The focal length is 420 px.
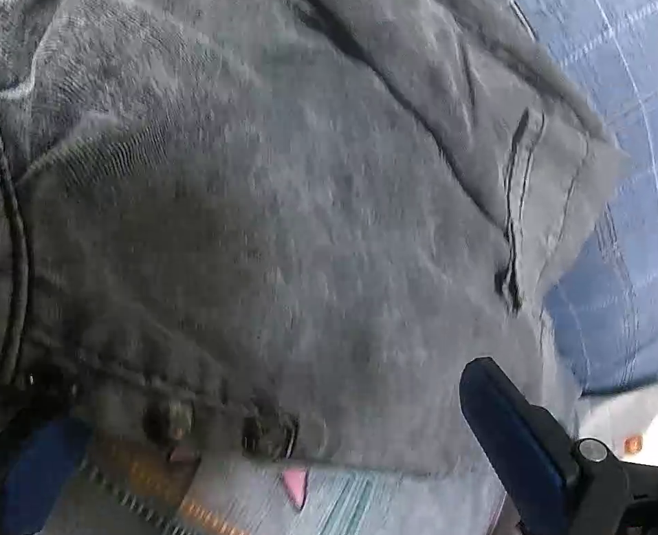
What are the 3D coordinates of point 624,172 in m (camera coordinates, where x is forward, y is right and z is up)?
(0.346, 0.305, 0.089)

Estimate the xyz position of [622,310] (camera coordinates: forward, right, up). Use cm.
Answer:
(47.8, 40.6, -6.5)

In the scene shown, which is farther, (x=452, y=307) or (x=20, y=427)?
(x=452, y=307)

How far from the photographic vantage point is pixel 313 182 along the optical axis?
168 millimetres

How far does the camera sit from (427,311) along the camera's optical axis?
0.212 m

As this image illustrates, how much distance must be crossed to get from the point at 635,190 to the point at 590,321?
0.217 m

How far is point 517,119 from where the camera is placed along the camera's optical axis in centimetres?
33.2

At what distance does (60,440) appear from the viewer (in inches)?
2.98

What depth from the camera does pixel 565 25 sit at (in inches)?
10.29

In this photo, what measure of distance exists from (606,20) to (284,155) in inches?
12.19

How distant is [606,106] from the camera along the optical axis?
30.4cm

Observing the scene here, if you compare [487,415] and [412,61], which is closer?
[487,415]

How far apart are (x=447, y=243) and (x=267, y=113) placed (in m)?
0.139

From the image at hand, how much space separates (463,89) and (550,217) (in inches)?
5.85

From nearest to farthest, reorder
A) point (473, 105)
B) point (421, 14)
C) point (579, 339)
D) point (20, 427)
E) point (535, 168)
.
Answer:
point (20, 427)
point (421, 14)
point (473, 105)
point (535, 168)
point (579, 339)

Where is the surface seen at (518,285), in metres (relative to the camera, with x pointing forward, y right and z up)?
(0.318, 0.153, -0.016)

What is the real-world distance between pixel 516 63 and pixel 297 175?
0.253 meters

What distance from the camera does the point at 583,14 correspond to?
0.822 feet

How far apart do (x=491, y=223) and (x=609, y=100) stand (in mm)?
174

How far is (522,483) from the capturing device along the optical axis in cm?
7.8

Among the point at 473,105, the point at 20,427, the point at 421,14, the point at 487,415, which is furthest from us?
the point at 473,105

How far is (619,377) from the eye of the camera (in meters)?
0.602
